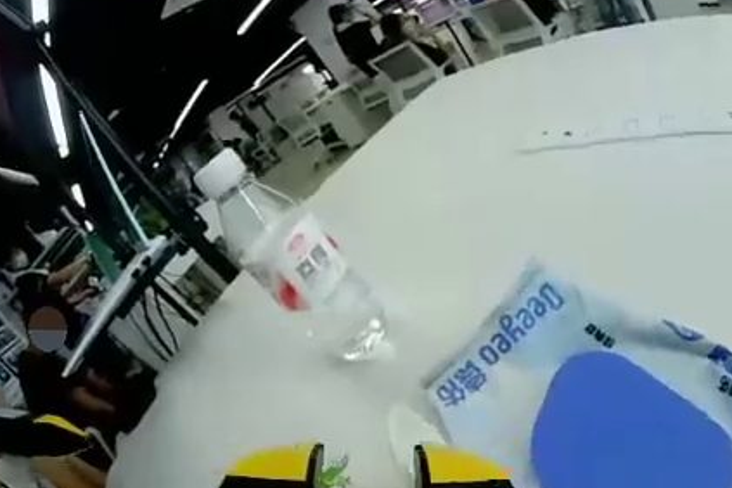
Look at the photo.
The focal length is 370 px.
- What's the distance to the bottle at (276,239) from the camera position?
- Looks like 21.8cm.
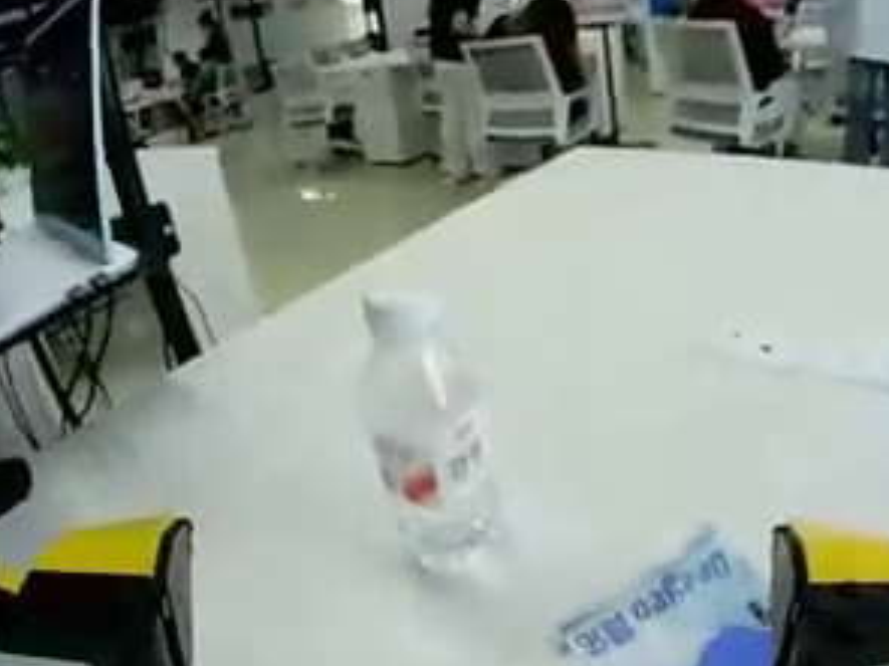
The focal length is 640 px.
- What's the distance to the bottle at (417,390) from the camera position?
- Looks like 29.5cm.
